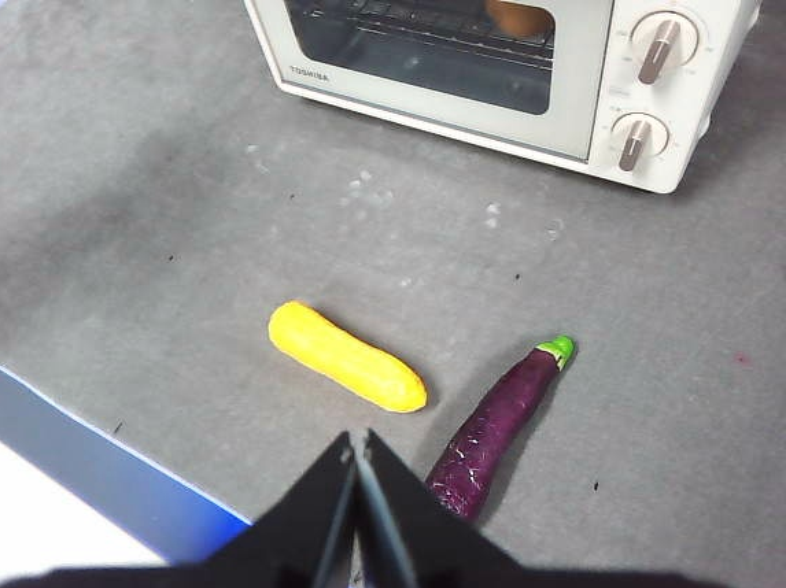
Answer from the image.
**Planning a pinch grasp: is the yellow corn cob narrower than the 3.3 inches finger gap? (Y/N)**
Y.

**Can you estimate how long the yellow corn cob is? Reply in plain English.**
Somewhere around 5.1 inches.

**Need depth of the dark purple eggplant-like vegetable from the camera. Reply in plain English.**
The camera is 15.3 inches from the dark purple eggplant-like vegetable.

